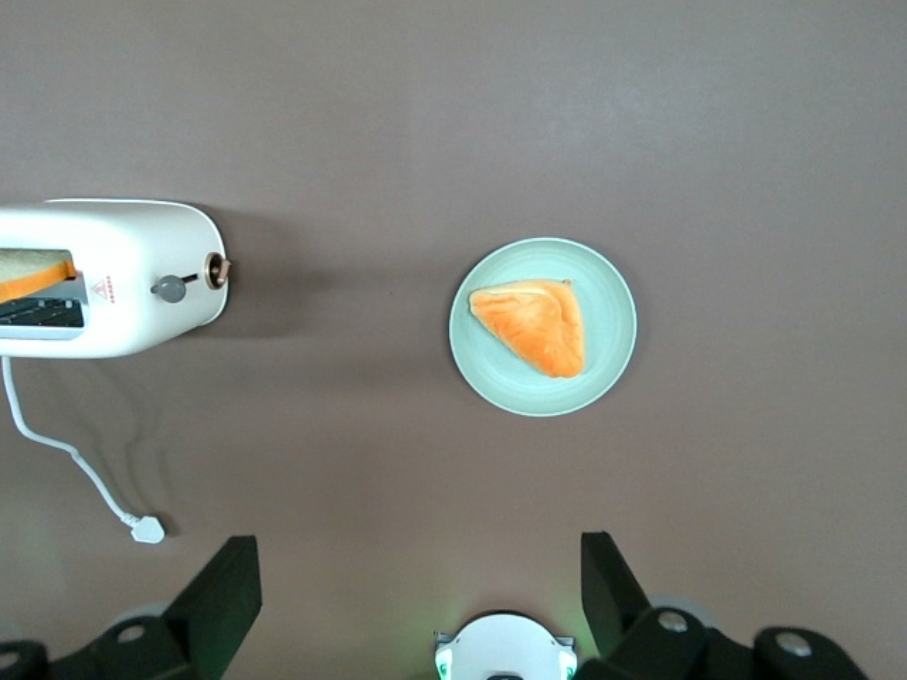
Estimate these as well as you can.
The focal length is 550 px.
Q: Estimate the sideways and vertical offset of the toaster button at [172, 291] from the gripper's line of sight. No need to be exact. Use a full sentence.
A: The alignment correction needed for the toaster button at [172, 291] in the tool frame is 24 cm left and 6 cm up.
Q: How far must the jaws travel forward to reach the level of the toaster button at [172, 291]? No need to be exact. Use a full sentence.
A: In the gripper's forward direction, the gap from the tips to the toaster button at [172, 291] measures 32 cm.
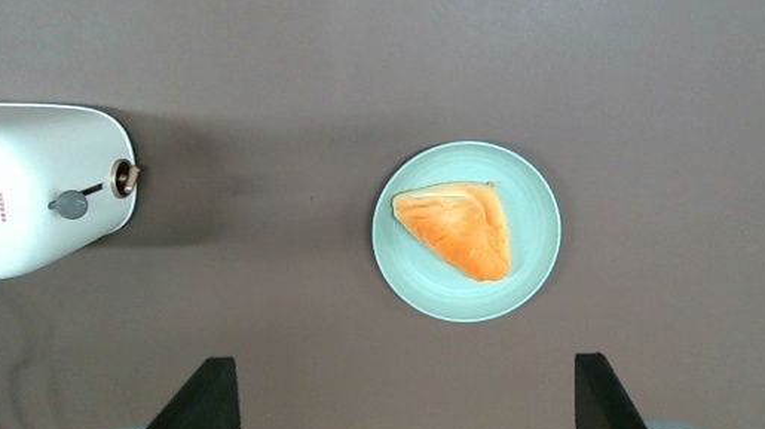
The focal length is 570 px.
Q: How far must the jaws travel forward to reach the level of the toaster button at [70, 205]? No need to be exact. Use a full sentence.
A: In the gripper's forward direction, the gap from the tips to the toaster button at [70, 205] measures 30 cm.
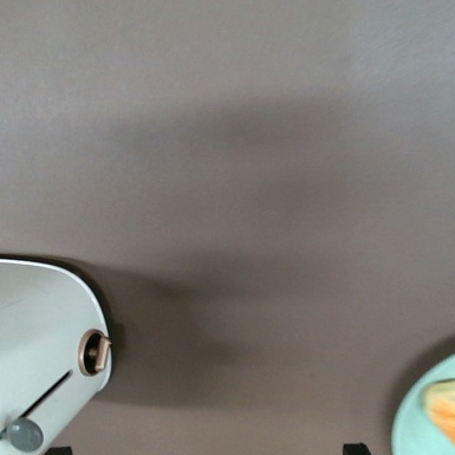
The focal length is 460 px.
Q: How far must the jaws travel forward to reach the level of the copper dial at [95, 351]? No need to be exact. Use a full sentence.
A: In the gripper's forward direction, the gap from the tips to the copper dial at [95, 351] measures 22 cm.
